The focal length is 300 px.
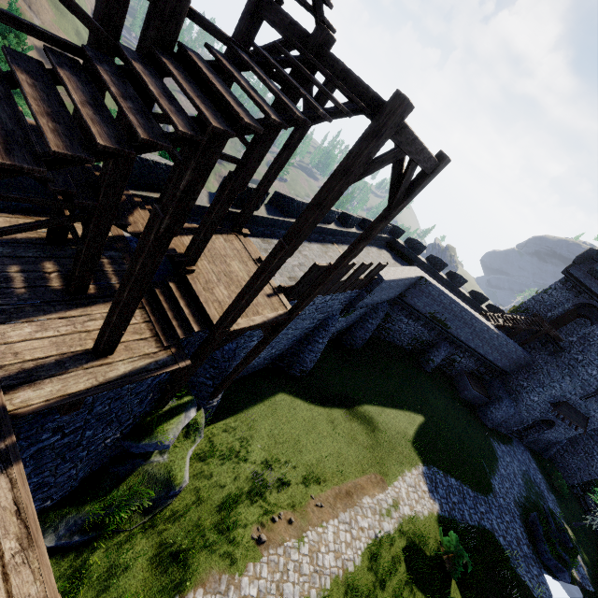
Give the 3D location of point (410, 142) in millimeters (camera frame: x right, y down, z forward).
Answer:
(1988, -2787, 5324)

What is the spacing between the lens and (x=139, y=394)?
801 centimetres

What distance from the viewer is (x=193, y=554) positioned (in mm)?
9773

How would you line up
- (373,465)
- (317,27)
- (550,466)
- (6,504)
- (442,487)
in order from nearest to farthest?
(6,504) < (317,27) < (373,465) < (442,487) < (550,466)

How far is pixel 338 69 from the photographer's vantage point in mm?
4891

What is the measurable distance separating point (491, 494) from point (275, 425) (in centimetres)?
1751

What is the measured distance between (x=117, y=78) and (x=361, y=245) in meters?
6.04

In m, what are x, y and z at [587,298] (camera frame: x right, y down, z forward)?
(27.20, -0.04, 28.22)

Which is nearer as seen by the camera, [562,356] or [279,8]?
[279,8]

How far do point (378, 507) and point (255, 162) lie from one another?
655 inches

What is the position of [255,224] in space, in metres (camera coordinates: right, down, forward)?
(-1.85, -3.16, 12.70)

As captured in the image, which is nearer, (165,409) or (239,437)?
(165,409)

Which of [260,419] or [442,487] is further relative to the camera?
[442,487]

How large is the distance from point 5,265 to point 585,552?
41288 millimetres

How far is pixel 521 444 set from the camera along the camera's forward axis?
105 ft

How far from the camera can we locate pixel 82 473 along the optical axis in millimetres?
8211

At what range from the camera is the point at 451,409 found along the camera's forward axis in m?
26.9

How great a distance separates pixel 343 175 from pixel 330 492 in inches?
590

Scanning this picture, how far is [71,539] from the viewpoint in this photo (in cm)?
833

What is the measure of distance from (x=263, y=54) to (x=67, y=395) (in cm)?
649

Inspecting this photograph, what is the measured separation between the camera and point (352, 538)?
12945mm

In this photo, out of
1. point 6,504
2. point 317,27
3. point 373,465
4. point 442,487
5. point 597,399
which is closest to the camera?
point 6,504

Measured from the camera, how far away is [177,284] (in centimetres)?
791
